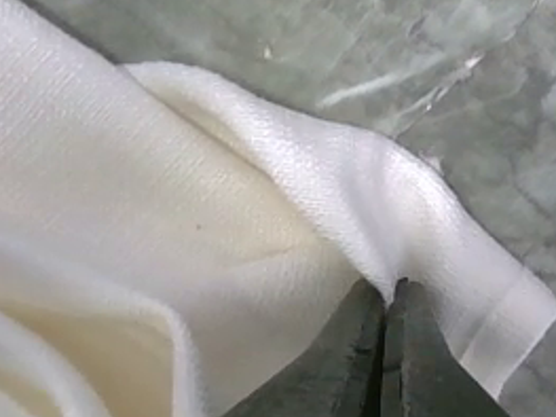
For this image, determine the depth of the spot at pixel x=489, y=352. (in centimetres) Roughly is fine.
The spot at pixel x=489, y=352 sits about 15 centimetres away.

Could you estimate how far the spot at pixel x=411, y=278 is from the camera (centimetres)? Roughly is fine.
It's roughly 15 centimetres from the lens.

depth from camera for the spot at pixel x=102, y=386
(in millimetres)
The spot at pixel x=102, y=386 sits about 176 millimetres away.

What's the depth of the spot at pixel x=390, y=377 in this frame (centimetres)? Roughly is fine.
It's about 10 centimetres away.

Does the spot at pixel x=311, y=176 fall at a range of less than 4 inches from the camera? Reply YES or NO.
NO.

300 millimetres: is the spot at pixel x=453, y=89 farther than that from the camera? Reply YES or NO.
NO.

